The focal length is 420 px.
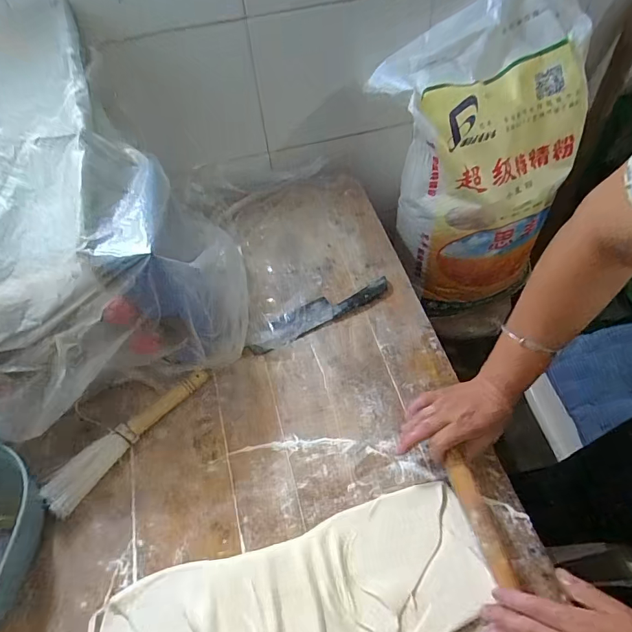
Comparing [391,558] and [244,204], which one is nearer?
[391,558]

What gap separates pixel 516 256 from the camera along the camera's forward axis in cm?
93.5

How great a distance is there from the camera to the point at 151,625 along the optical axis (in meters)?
0.46

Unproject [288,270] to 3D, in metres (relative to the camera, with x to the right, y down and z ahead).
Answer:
(-0.050, -0.083, 0.759)

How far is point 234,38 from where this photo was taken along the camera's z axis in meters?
0.78

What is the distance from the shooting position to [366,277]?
0.72 metres

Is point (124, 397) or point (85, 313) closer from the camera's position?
point (85, 313)

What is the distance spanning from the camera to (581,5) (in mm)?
755

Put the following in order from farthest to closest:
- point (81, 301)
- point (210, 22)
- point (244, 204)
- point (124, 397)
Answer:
1. point (244, 204)
2. point (210, 22)
3. point (124, 397)
4. point (81, 301)

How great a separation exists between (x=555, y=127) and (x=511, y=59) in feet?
0.48

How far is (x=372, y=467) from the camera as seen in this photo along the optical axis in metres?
0.56

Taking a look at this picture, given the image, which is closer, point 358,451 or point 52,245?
point 52,245

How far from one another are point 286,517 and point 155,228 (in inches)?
15.40

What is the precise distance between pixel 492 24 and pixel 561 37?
151 millimetres

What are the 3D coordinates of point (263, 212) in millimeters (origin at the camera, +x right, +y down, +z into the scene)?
(-103, -204, 823)

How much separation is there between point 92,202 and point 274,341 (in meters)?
0.32

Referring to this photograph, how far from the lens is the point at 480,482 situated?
53.5 centimetres

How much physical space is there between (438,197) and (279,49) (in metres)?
0.45

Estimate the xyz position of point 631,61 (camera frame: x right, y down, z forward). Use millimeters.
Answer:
(654, -527, 862)

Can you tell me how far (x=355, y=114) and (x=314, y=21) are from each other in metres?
0.17

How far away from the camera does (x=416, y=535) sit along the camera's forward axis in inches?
19.57

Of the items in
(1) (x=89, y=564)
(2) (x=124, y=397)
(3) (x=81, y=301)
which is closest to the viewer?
(3) (x=81, y=301)

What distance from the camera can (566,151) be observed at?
80.1 cm
